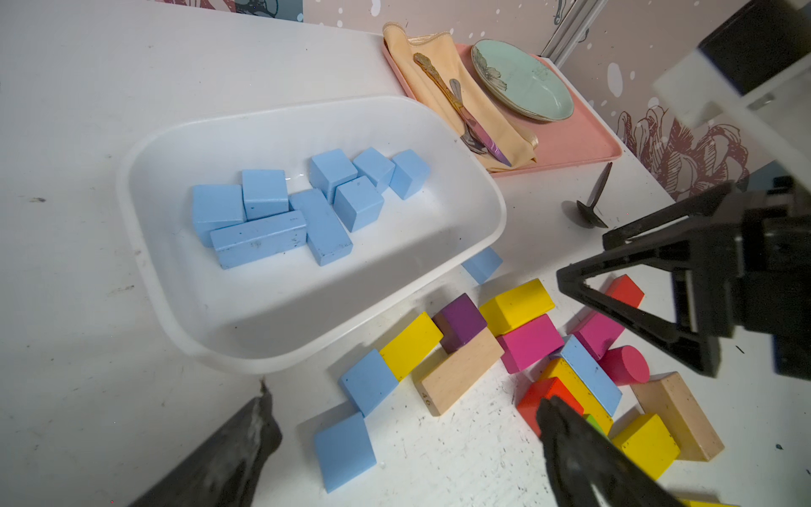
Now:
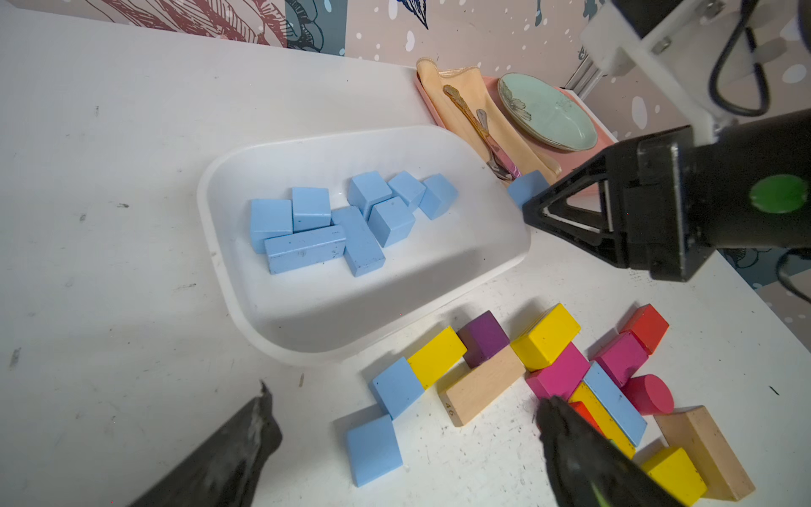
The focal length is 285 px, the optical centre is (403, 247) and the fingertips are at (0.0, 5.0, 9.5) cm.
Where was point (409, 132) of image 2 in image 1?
[374, 103]
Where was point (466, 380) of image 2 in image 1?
[443, 368]
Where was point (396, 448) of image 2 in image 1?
[369, 446]
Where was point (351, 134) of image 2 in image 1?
[306, 107]
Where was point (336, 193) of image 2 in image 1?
[295, 175]
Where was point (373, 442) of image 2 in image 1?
[344, 443]
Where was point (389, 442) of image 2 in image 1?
[361, 441]
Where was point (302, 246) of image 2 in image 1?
[255, 236]
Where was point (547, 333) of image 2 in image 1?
[522, 310]
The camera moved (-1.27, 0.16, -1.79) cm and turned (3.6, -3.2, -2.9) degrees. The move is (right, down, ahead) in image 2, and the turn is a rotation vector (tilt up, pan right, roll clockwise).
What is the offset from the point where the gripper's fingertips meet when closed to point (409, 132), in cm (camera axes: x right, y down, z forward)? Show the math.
In image 1: (374, 103)
Lens distortion: small, but non-square pixels can throw off triangulation
Depth by eye ≈ 28.6 cm
Right of the camera ≈ 0.6 cm
Down from the camera ≈ -10.9 cm
From the fingertips = (right, down, depth) - fingertips = (0.6, -10.9, 28.6) - (0.0, 5.0, 9.5) = (0.6, -15.9, 19.1) cm
Between the fingers? no
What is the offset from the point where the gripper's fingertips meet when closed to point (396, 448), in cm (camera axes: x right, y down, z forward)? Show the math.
In image 1: (369, 446)
Lens distortion: small
Without the rotation = (369, 446) rotated by (-3.6, 3.2, 2.9) degrees = (373, 471)
Parallax in x = 373 - 396 = -23 px
Pixels from centre = 373 - 403 = -30 px
Depth = (focal length × move right - pixels from centre × move ahead) / parallax = (285 × (-1.27) - (-30) × (-1.79)) / (-23) = (-361.95 - 53.7) / (-23) = -415.65 / (-23) = 18.1 cm
Right of the camera ≈ -0.4 cm
Down from the camera ≈ 12.0 cm
From the fingertips = (right, down, depth) - fingertips = (-0.4, 12.0, 18.1) - (0.0, 5.0, 9.5) = (-0.4, 7.0, 8.6) cm
Between the fingers? no
